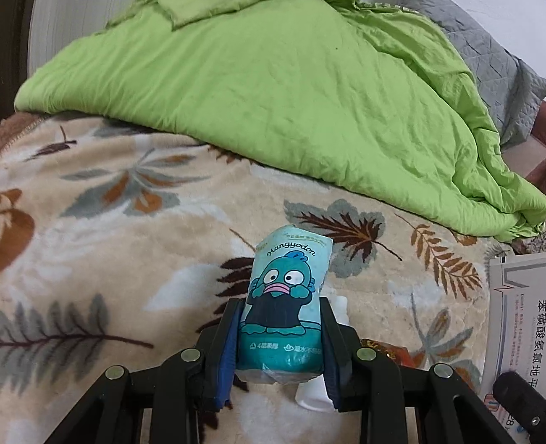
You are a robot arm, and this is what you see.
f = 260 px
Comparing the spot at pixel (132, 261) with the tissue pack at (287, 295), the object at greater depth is the spot at pixel (132, 261).
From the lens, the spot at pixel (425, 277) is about 284 mm away.
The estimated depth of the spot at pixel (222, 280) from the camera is 199 mm.
